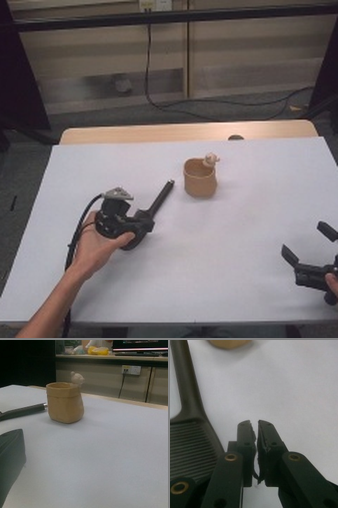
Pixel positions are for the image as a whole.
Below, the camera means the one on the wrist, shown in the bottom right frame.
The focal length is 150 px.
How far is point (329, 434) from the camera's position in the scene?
193mm

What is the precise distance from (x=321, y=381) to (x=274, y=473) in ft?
0.680

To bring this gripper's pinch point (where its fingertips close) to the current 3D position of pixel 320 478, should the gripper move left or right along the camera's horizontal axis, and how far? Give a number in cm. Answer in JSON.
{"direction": "right", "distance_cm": 2.6}

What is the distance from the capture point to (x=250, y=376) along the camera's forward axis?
190 millimetres

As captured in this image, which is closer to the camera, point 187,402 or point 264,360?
point 187,402

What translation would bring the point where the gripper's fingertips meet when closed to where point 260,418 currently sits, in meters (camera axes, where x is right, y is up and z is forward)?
(0.008, 0.013, 0.052)

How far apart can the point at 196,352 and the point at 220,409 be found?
8.3 centimetres

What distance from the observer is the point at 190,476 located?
0.094 m

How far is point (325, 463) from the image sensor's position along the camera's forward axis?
0.555ft

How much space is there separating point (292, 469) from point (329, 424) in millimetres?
160

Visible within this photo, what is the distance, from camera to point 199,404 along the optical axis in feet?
0.461

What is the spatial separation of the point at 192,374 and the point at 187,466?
98 millimetres

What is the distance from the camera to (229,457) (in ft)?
0.225

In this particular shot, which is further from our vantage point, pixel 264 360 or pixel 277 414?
pixel 264 360

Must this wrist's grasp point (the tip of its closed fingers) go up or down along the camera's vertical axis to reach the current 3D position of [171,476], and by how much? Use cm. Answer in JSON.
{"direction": "down", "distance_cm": 3.0}

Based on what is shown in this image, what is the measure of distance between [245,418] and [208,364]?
80 mm

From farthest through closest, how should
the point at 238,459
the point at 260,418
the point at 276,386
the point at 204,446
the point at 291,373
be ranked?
1. the point at 291,373
2. the point at 276,386
3. the point at 260,418
4. the point at 204,446
5. the point at 238,459

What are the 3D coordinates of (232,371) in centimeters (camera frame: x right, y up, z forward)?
(-2.6, 6.5, 18.4)

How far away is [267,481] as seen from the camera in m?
0.080

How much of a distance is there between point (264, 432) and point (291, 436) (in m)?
0.092

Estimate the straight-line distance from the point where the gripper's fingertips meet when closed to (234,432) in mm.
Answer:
37

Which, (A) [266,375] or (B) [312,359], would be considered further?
(B) [312,359]

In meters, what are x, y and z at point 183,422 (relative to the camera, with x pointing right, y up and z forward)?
(-0.063, 0.001, 0.129)

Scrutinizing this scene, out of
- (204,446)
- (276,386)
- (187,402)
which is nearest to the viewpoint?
(204,446)

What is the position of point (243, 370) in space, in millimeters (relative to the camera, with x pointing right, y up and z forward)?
(-13, 68, 191)

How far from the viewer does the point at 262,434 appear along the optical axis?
86 mm

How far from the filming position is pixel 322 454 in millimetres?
174
